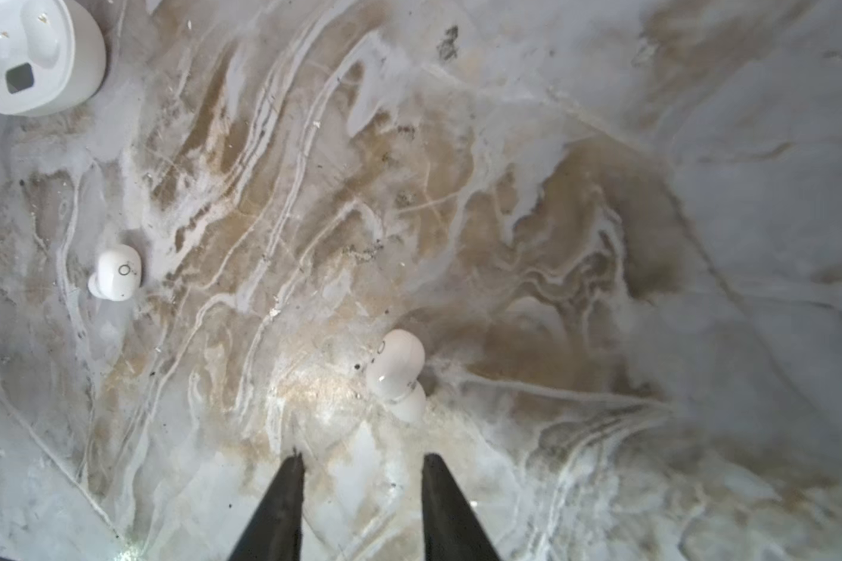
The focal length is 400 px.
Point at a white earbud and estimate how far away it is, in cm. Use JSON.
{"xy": [115, 279], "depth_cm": 15.8}
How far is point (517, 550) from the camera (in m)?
0.130
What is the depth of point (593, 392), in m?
0.117
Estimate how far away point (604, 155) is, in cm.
10.9
